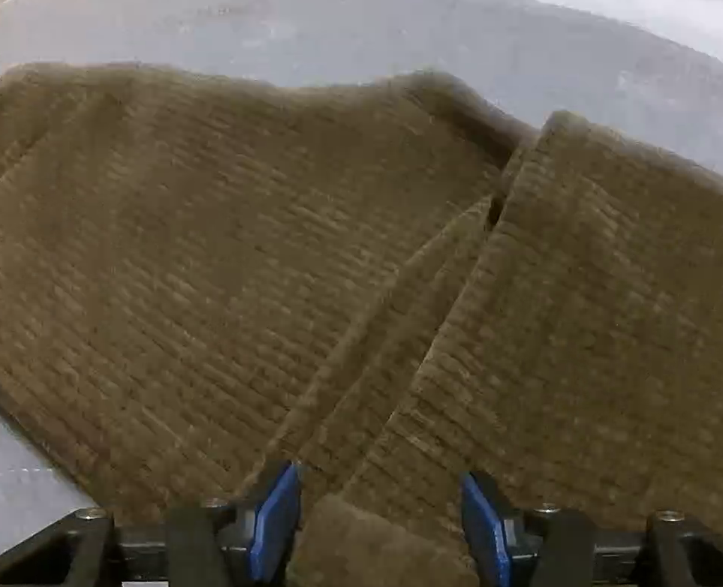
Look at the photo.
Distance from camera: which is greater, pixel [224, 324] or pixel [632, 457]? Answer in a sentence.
That's pixel [224, 324].
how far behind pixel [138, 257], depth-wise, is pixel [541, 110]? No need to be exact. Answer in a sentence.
Depth difference is 120mm.
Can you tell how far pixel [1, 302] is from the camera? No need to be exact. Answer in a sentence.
That's 218mm.
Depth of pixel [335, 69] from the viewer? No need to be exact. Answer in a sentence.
I'd say 397mm.
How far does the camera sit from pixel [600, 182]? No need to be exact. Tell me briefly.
Close to 213mm.
